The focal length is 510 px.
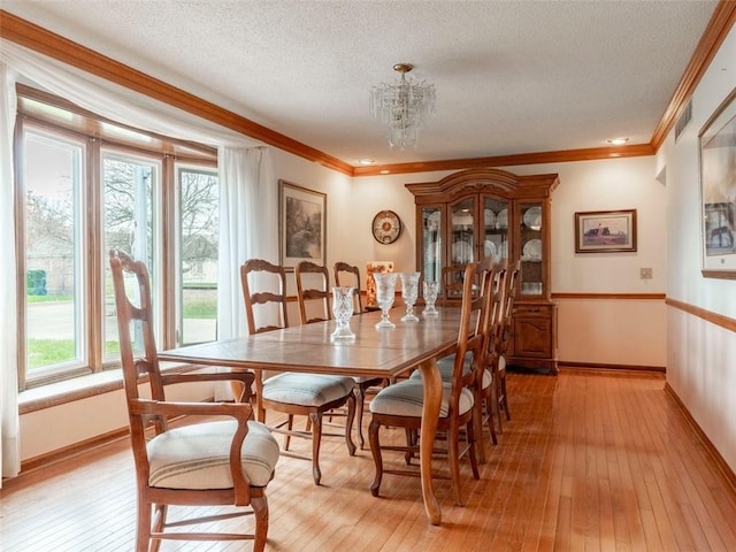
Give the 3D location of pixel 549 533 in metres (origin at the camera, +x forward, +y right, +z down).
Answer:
(2.07, 0.73, 1.03)

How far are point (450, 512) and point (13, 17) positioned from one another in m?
3.06

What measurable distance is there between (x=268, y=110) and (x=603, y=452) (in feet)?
11.1

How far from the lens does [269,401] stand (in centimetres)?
264

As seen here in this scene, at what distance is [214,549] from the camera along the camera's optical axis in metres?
1.97

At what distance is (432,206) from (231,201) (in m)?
2.47

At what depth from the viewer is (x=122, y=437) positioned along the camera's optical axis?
10.8 ft

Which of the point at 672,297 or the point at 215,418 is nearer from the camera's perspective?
the point at 215,418

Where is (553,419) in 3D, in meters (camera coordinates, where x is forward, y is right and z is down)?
(3.67, 1.32, 1.02)

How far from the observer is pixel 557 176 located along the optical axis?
17.3 ft

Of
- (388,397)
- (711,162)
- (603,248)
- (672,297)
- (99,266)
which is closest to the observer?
(388,397)

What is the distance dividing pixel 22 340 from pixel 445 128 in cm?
359

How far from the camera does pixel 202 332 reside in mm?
4406

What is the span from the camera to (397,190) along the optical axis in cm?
627

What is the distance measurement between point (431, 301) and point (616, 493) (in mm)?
1688

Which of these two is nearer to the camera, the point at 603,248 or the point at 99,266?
the point at 99,266

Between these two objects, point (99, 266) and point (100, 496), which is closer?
point (100, 496)

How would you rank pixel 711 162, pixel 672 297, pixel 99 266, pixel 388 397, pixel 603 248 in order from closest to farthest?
pixel 388 397
pixel 711 162
pixel 99 266
pixel 672 297
pixel 603 248

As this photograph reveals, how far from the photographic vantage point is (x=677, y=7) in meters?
2.52

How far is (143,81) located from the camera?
10.6 ft

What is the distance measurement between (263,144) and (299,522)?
3.25m

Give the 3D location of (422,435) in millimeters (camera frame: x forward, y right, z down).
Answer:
(2168, 230, 671)

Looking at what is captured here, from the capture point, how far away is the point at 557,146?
5.32 meters
